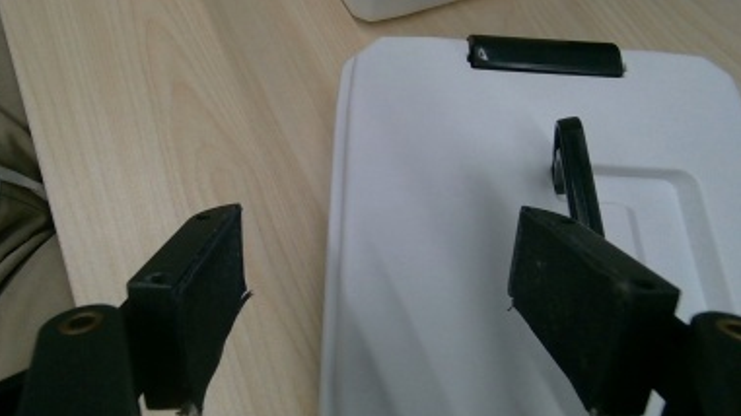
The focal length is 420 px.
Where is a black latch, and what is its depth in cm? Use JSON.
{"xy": [545, 55], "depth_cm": 18.7}
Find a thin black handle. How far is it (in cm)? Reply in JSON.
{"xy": [578, 175], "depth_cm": 12.6}
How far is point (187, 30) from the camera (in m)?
0.221
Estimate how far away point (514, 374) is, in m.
0.143
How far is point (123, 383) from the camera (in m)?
0.053
